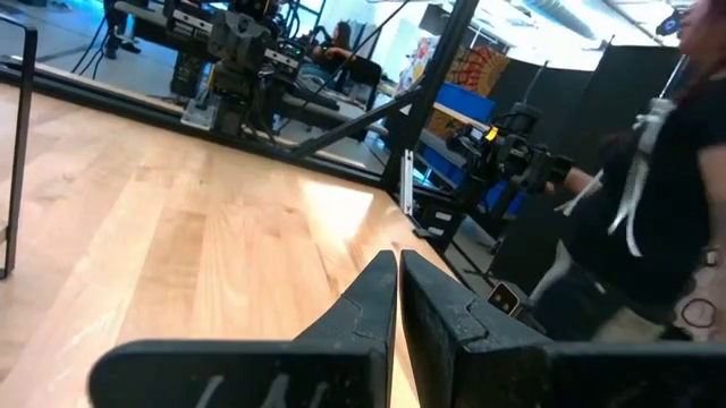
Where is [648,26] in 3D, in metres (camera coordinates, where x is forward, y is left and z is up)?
(3.439, -2.676, 1.716)

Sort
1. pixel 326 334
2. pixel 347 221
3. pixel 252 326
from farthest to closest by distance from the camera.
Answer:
pixel 347 221
pixel 252 326
pixel 326 334

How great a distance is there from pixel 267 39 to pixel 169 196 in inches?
10.19

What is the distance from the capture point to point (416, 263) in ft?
0.317

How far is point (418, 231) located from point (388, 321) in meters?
0.625

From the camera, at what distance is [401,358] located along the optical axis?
1.157 ft

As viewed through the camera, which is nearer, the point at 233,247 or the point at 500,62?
the point at 233,247

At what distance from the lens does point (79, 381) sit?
221 millimetres

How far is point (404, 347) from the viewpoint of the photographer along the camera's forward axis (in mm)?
372

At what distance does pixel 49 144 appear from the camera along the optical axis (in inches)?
18.02

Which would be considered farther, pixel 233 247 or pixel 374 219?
pixel 374 219

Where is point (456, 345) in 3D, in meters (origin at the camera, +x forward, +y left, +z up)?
(0.061, -0.015, -0.023)

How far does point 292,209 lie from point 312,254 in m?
0.123

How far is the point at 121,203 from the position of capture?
1.333 feet

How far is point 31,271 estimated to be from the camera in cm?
27.8

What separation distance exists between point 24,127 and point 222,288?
0.624 feet

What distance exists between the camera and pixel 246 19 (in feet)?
1.677
